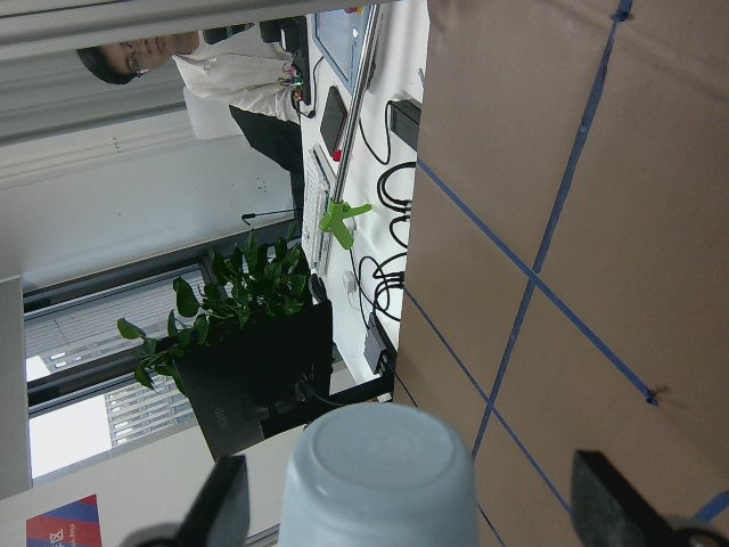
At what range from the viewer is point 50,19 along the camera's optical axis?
1.276ft

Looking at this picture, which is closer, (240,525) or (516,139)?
(240,525)

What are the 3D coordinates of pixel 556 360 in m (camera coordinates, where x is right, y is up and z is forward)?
(0.195, -0.090, 0.547)

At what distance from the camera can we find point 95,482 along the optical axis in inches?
96.97

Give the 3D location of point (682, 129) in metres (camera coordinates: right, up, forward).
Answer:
(0.207, 0.095, 0.346)

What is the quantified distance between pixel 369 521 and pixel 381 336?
1.066 metres

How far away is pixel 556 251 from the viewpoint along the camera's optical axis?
0.496 metres

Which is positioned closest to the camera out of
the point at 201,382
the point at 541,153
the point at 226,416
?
the point at 541,153

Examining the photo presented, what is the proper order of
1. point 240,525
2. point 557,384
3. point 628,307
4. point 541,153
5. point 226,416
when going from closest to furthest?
point 240,525
point 628,307
point 541,153
point 557,384
point 226,416

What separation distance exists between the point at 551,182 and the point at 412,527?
39.6cm

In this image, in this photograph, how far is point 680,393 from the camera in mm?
413

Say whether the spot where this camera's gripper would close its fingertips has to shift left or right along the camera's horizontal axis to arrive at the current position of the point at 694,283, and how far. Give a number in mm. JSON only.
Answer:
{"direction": "right", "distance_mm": 220}

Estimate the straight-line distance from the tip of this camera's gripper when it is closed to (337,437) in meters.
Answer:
0.022

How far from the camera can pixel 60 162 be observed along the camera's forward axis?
3289 millimetres

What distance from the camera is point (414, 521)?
142mm

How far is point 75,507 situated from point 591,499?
2.808m

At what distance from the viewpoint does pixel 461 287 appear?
2.240 ft

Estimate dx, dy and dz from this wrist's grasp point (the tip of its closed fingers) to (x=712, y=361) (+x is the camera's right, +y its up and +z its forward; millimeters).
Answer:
(237, -6, 219)

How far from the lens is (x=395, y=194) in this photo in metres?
0.916

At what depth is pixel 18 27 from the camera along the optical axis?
38.3cm

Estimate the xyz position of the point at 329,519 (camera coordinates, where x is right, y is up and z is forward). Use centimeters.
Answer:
(-1.0, -6.7, 14.3)

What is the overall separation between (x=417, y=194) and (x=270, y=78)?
987 mm

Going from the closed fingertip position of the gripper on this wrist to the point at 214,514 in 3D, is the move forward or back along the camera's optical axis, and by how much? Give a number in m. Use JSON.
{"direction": "back", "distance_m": 0.045}

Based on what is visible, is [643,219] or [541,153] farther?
[541,153]

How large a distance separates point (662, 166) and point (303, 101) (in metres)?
1.005

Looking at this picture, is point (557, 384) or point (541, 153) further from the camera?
point (557, 384)

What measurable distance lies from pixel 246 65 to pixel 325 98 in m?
0.463
